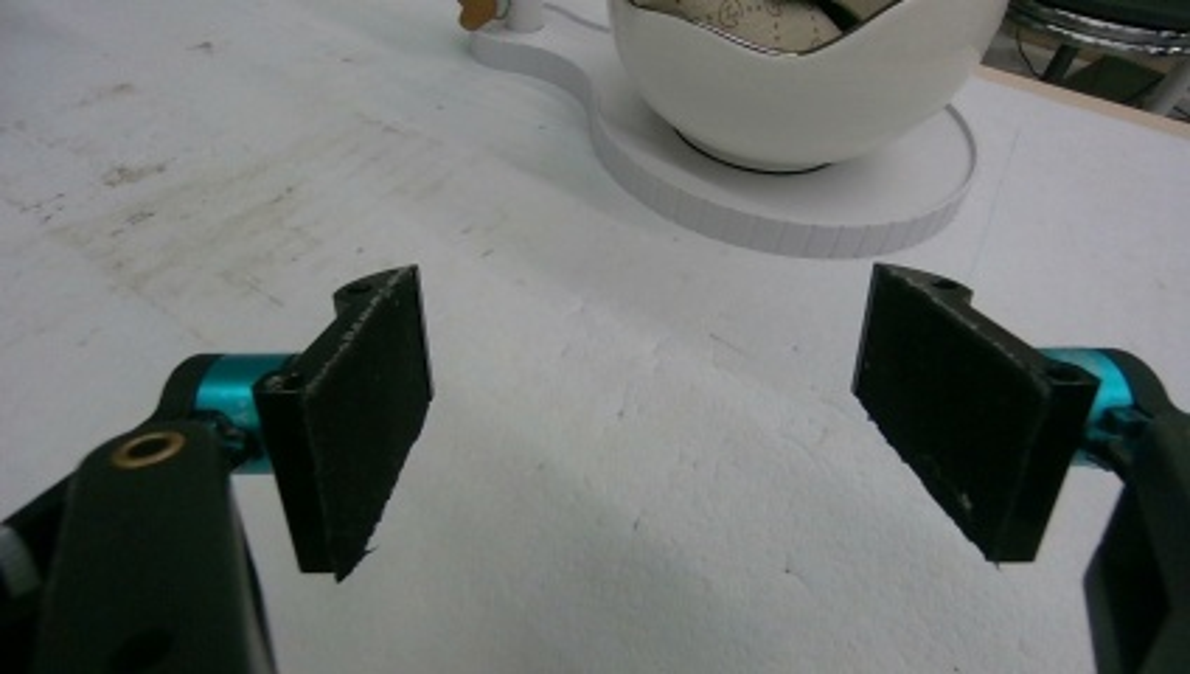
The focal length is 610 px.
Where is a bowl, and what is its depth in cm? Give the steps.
Position in the image: (781, 110)
Edges: (635, 85), (961, 85)
Size in the image = 961 - 635 = 326 px
Actual size ≈ 10.8 cm
Depth = focal length * actual size / size in the image = 610 * 10.8 / 326 = 20.2 cm
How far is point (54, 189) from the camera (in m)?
0.227
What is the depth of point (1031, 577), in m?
0.148
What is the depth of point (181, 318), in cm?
18.7
